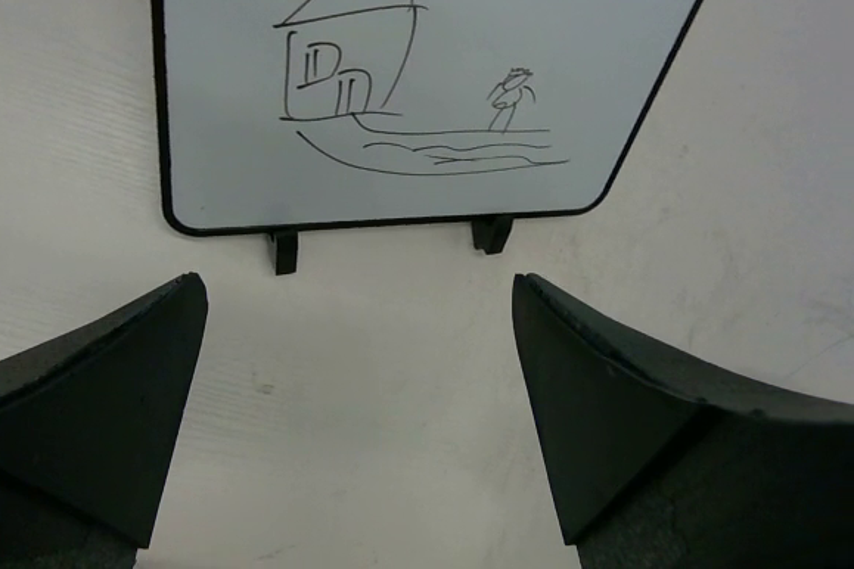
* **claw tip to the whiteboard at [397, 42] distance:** 7.1 inches
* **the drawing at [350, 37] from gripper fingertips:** 6.8 inches
